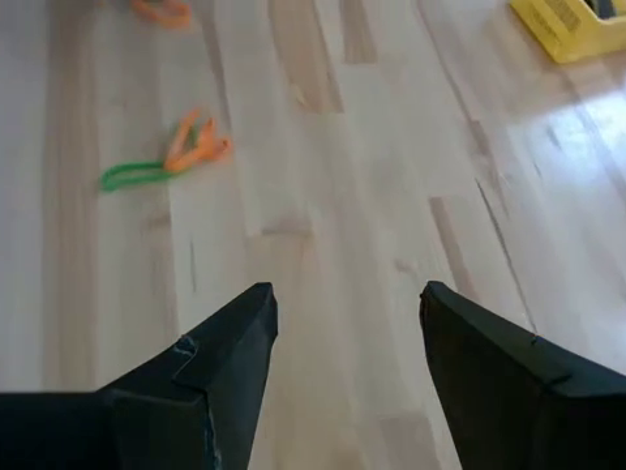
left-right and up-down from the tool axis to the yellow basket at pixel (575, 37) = Right 20.6 centimetres; up 8.5 centimetres.
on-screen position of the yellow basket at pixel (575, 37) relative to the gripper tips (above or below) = Above.
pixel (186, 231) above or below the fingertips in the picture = Above.
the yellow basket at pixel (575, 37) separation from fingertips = 36.7 centimetres.
